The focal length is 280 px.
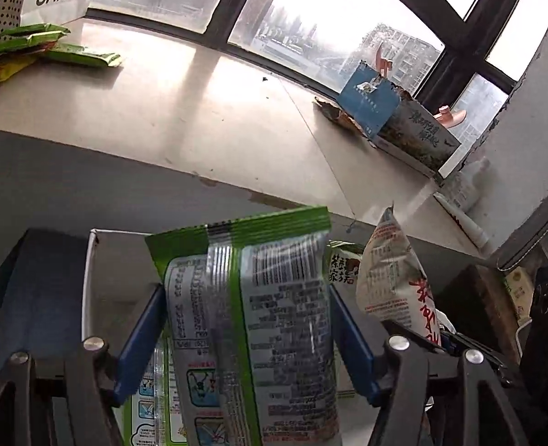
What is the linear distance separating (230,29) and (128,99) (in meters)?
0.48

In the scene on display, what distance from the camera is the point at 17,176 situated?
18.9 cm

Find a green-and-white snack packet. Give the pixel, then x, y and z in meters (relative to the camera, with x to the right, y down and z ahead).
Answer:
(253,336), at (-0.007, 0.042, 0.097)

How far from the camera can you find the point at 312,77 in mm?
762

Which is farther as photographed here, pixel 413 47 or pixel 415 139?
pixel 413 47

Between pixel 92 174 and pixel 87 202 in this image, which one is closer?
pixel 92 174

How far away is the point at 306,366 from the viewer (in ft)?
0.31

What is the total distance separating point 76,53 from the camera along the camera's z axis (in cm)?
25.9

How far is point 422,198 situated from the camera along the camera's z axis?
0.58m

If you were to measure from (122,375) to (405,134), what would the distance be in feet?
2.39

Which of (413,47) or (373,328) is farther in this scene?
(413,47)

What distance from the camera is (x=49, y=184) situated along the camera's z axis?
0.685 feet

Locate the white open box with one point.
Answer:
(91, 286)

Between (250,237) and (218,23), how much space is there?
701mm

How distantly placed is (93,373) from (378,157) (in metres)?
0.64

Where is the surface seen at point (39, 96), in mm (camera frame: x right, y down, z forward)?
(-253, -138, 203)

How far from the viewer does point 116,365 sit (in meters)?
0.06

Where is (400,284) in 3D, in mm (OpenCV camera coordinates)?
(89, 43, 180)

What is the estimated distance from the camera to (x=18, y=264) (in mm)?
210
